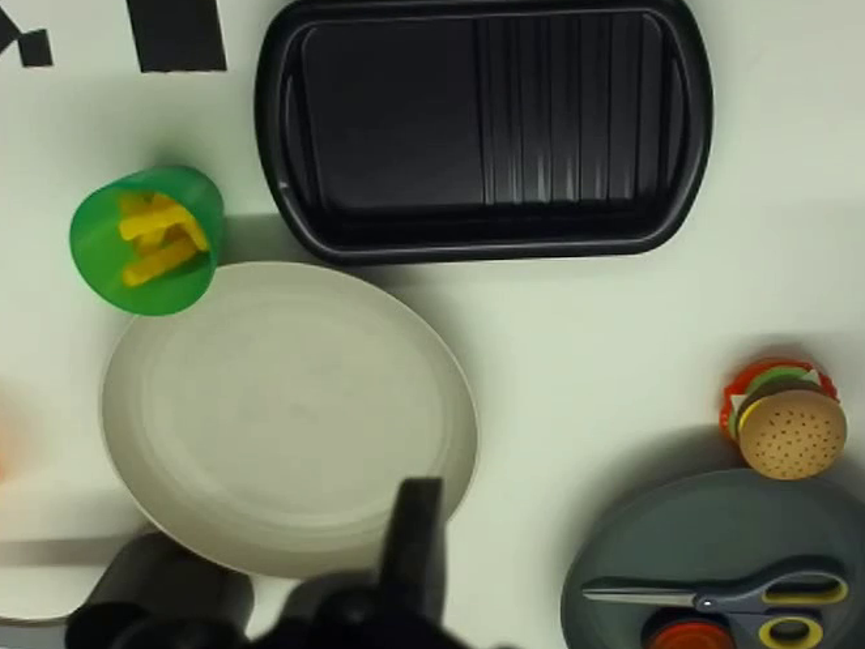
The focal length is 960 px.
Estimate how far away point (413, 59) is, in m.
0.540
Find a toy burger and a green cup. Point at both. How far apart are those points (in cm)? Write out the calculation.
Toy burger: at (784, 417), depth ≈ 60.2 cm
Green cup: at (98, 243), depth ≈ 53.3 cm
Gap in the image plane ≈ 41.3 cm
Depth gap = 60.2 − 53.3 = 6.9 cm
Distance = √(gap in the image plane² + depth gap²) = √(41.3² + 6.9²) = 41.9 cm
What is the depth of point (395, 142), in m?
0.565
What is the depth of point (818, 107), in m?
0.560
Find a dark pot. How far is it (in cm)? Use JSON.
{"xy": [177, 581], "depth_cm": 66.6}
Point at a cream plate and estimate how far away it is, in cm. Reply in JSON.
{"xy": [288, 417], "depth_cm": 66.2}
